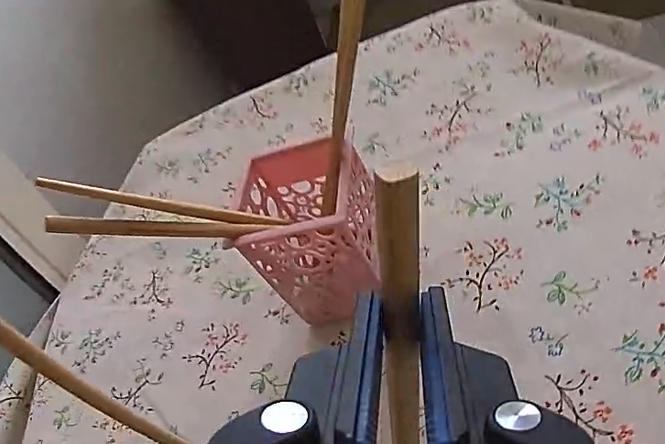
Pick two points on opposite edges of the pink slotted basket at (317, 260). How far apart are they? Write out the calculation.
True span ≈ 12.1 cm
Opposite edges: (298, 145), (309, 323)
Apparent span = √((309 - 298)² + (323 - 145)²) = 178 px
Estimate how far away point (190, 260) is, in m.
0.468
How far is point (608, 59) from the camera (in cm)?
45.7
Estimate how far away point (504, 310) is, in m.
0.337
